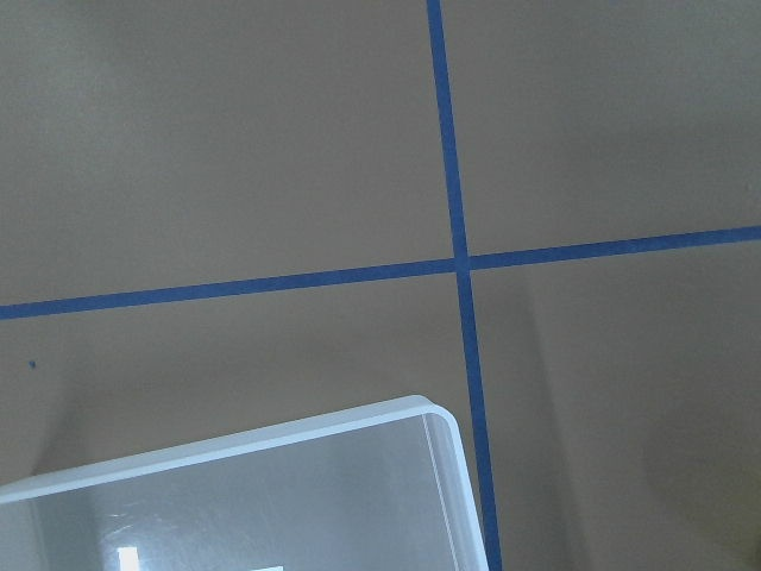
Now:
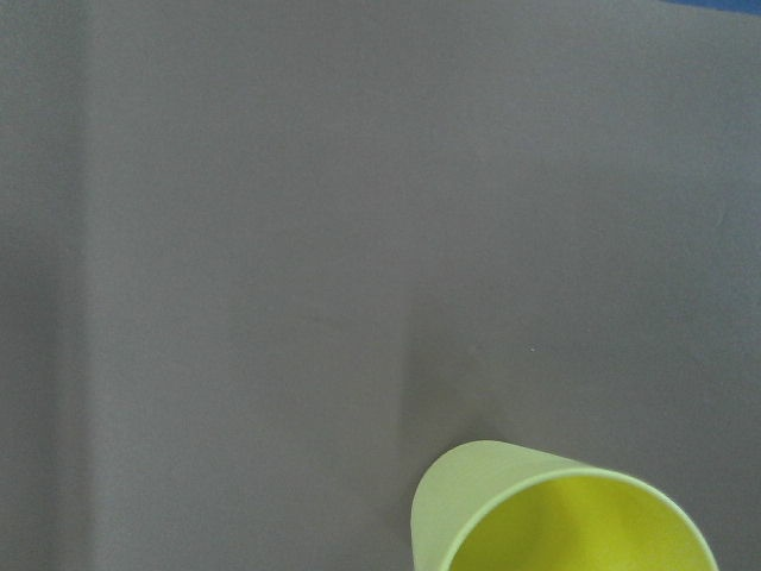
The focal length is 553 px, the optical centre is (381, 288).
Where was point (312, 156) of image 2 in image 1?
[671, 369]
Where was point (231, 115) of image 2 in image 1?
[623, 356]
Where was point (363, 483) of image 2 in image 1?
[732, 543]
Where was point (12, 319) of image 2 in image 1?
[534, 484]
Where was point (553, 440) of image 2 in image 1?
out of view
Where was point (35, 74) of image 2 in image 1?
[518, 354]
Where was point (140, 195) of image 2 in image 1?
[585, 408]
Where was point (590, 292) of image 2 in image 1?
out of view
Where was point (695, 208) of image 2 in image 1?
out of view
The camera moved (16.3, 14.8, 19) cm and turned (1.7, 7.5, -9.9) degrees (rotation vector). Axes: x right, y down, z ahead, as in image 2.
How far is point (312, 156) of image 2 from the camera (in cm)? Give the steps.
Match in image 1: (671, 369)
Lens distortion: small
With the camera's turn undone = (671, 369) rotated by (-1.7, -7.5, 9.9) degrees = (568, 421)
Shift in y = 421 - 156 = 265 px
Pixels from centre = 421 - 288 = 133 px
Depth = (focal length · move down - pixels from centre · move ahead) / shift = (553 · 14.8 - 133 · 19) / 265 = (8184.4 - 2527) / 265 = 5657.4 / 265 = 21.3 cm
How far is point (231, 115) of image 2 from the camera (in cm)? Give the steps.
Match in image 1: (623, 356)
Lens distortion: small
With the camera's turn undone = (623, 356) rotated by (-1.7, -7.5, 9.9) degrees = (527, 402)
Shift in x = 527 - 231 = 296 px
Pixels from centre = 527 - 381 = 146 px
Depth = (focal length · move right - pixels from centre · move ahead) / shift = (553 · 16.3 - 146 · 19) / 296 = (9013.9 - 2774) / 296 = 6239.9 / 296 = 21.1 cm
